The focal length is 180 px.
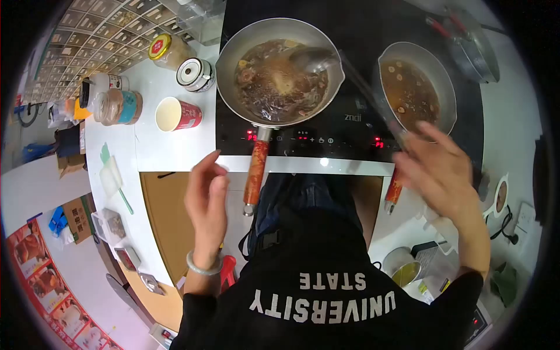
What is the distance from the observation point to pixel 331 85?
312mm

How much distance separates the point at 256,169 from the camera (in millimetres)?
298

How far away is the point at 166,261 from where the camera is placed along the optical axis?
26.78 inches

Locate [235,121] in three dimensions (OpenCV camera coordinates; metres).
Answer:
(-0.087, -0.134, 0.374)

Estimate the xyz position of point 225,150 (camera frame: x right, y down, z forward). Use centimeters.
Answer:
(-11.6, -7.3, 40.0)

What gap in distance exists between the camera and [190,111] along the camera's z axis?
1.275 ft

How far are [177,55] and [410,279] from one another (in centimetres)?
103.9

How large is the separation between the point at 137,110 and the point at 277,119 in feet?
1.72

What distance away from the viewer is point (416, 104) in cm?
29.3

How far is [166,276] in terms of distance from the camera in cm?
66.5

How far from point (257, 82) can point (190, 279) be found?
0.42 metres

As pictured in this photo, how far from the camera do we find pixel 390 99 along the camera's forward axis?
1.013 ft

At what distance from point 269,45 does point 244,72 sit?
0.278ft

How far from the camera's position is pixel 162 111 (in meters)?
0.34

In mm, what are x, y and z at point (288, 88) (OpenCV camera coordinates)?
(26, -189, 329)

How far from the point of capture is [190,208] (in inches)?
8.83
